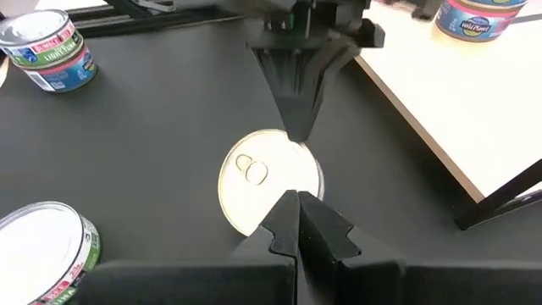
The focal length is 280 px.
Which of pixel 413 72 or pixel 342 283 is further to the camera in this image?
pixel 413 72

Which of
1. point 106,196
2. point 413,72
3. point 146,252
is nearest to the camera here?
point 146,252

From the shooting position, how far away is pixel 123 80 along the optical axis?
0.389 meters

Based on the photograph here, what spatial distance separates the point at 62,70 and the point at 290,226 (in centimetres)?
41.7

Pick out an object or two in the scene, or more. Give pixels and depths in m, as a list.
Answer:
- gold tin (269, 179): 0.218 m

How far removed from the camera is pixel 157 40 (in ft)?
1.471

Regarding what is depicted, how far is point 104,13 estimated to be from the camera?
483mm

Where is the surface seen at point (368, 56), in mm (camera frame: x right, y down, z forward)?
(119, -119, 331)

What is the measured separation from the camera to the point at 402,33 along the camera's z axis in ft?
1.186

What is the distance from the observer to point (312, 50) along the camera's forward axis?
0.535ft

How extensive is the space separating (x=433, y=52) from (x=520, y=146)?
15.2cm

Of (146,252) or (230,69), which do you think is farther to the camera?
(230,69)

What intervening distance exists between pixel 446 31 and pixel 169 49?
0.397 meters

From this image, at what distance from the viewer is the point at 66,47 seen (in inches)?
13.68

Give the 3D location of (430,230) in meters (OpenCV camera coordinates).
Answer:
(0.146, 0.069, 0.248)

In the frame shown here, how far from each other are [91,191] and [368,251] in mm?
304

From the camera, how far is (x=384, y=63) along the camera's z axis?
1.057 feet

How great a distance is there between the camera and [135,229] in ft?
0.842
